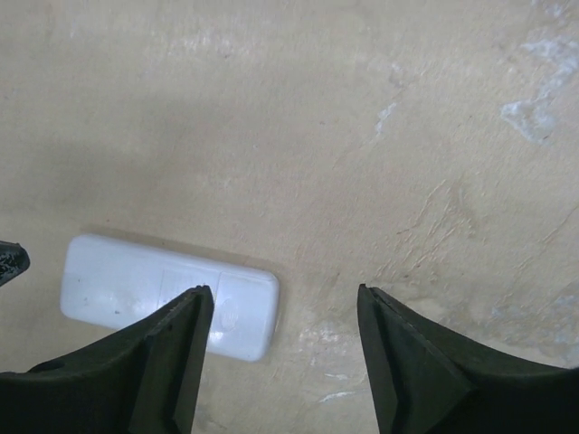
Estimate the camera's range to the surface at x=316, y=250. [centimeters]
Roughly 23.9 cm.
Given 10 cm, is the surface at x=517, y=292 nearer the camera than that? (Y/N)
N
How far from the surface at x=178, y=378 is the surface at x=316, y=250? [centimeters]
I'd say 13.9 cm.
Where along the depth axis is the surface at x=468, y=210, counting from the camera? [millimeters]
Somewhere near 227 mm.
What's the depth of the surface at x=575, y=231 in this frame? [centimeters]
About 22.0 cm.
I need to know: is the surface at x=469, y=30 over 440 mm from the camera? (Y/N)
N
